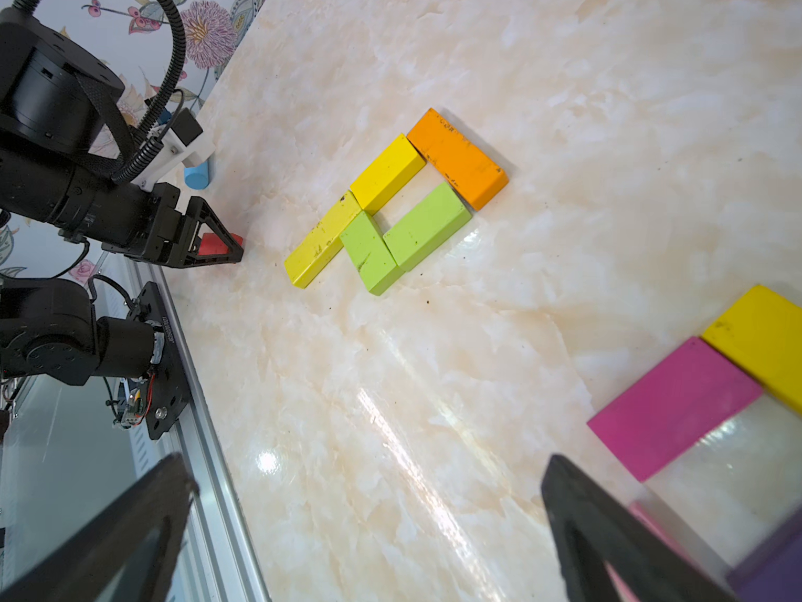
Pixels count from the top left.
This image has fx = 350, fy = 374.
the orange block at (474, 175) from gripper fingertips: 201 millimetres
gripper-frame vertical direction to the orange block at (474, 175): up
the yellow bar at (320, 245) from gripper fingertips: 231 millimetres
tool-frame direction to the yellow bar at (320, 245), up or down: down
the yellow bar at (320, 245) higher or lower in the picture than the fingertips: higher
